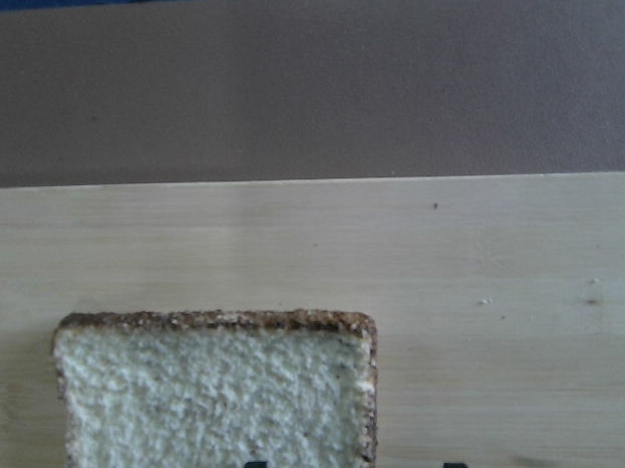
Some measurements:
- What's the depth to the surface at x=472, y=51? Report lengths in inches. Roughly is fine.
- It's 7 in away.
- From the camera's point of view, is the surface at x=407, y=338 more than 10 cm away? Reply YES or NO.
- YES
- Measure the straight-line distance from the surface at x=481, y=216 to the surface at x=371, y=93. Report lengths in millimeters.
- It's about 62 mm.
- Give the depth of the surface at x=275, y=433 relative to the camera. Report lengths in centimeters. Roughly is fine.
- Roughly 16 cm.
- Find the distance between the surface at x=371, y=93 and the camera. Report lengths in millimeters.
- It's about 178 mm away.
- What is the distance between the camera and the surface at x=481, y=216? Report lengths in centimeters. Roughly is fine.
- It's about 16 cm away.
